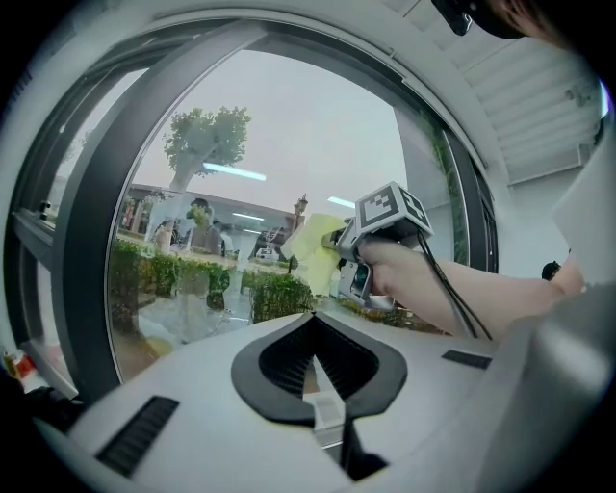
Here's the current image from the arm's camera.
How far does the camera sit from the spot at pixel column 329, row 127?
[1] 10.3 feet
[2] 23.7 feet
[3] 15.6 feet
1
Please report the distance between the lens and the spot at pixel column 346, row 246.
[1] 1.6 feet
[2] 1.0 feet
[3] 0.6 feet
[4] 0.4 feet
3
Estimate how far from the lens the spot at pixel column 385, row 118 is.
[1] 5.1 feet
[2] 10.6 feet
2
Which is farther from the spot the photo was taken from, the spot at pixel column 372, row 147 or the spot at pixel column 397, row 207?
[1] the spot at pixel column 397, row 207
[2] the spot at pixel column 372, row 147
2
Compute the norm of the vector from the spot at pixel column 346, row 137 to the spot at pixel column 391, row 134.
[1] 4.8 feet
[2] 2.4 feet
1
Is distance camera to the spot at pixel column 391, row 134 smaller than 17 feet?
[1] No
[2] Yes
2
